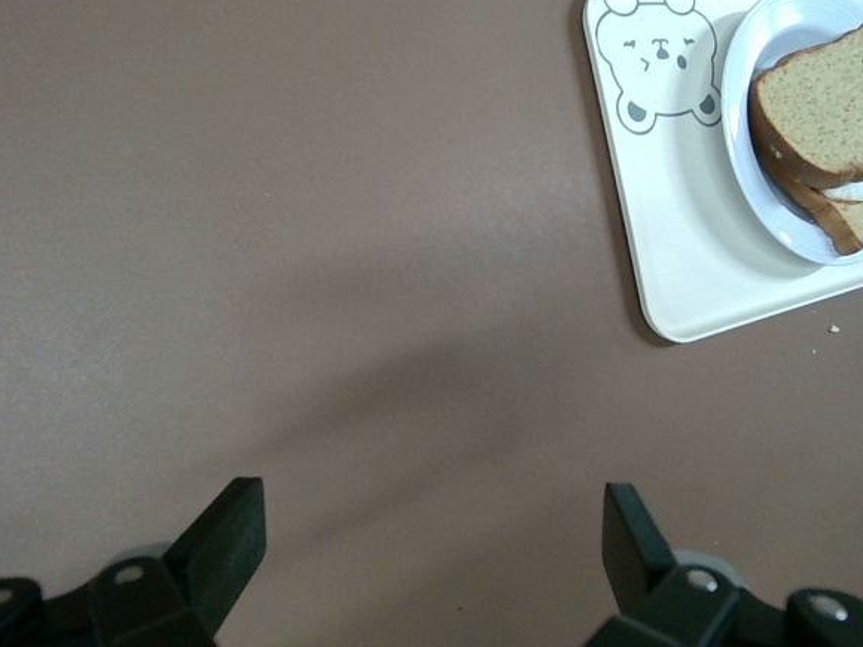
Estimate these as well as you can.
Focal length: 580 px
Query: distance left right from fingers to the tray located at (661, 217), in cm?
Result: 14.9 cm right.
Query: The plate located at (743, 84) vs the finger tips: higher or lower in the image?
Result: Higher.
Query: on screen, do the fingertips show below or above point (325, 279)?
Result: Below.
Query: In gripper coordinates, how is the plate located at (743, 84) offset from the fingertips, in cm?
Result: 21.0 cm right / 19.6 cm up / 27.7 cm forward.
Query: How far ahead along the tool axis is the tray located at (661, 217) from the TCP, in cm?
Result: 26.9 cm.
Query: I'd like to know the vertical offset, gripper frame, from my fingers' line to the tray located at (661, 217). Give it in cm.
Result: 9.7 cm up.
